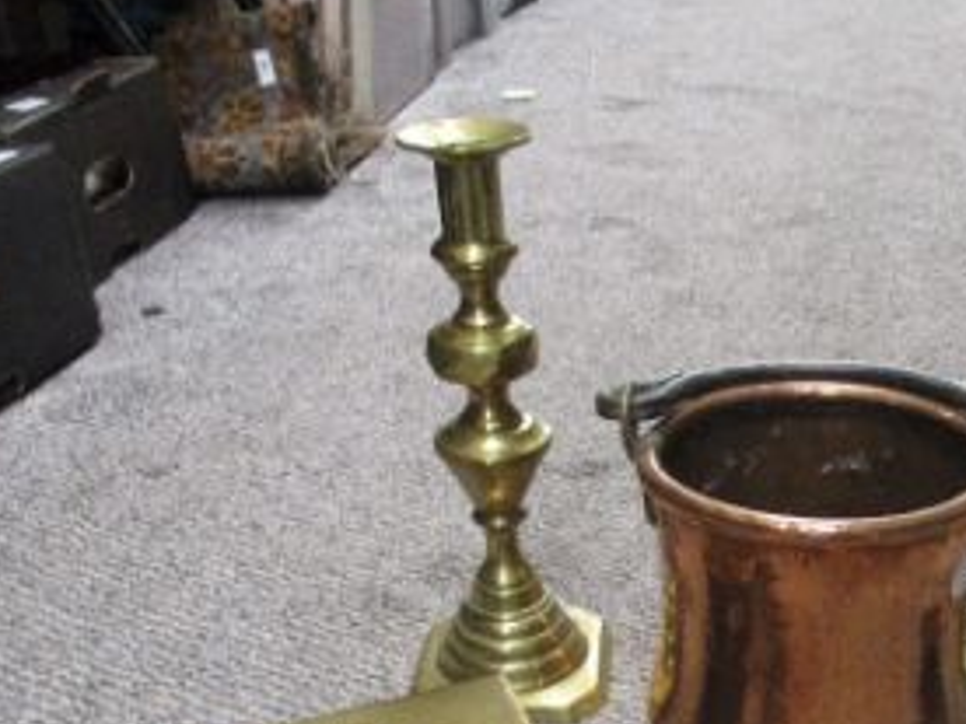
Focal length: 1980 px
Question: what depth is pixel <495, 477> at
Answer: About 88.8 centimetres from the camera.

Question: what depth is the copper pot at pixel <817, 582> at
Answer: About 77.8 centimetres from the camera.

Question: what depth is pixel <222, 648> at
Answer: About 101.8 centimetres from the camera.

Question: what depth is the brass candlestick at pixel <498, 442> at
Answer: About 88.0 centimetres from the camera.

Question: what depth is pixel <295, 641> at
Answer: About 102.6 centimetres from the camera.

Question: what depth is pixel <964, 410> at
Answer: About 84.3 centimetres from the camera.

